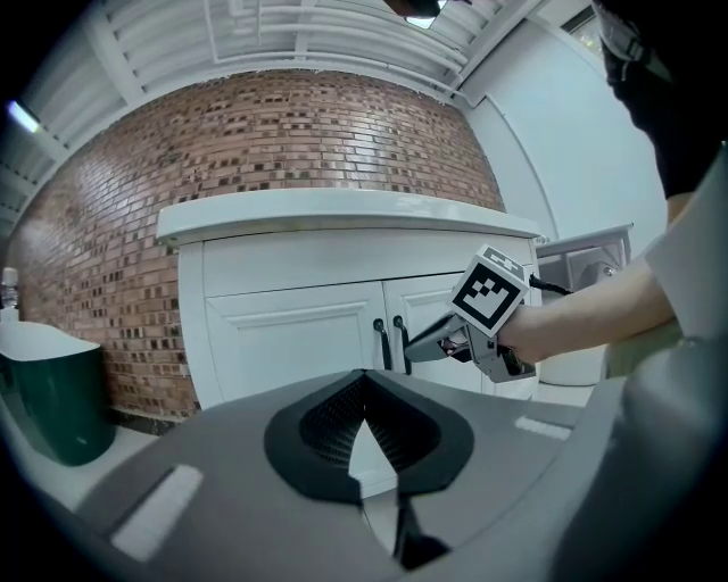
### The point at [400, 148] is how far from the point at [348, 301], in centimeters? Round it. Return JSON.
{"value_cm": 114}

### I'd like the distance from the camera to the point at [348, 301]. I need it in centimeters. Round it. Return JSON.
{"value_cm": 28}

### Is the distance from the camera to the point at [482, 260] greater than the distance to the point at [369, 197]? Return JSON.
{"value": false}

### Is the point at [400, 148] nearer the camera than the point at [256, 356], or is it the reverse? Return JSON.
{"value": "point at [256, 356]"}

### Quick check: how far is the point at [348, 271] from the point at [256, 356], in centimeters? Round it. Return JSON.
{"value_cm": 20}

